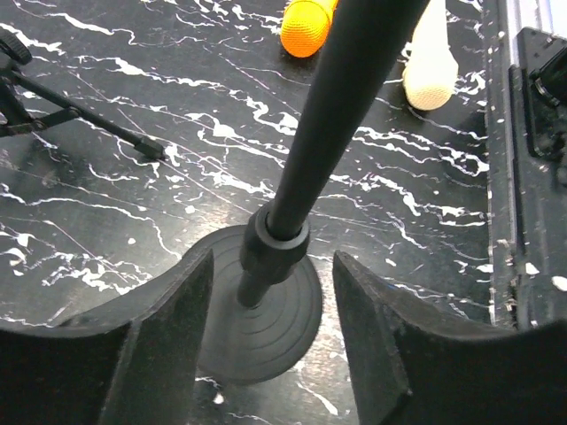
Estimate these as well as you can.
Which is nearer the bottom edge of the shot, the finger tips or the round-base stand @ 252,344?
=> The round-base stand @ 252,344.
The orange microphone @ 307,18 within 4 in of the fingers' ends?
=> No.
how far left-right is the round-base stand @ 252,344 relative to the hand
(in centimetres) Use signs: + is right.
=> -1.5
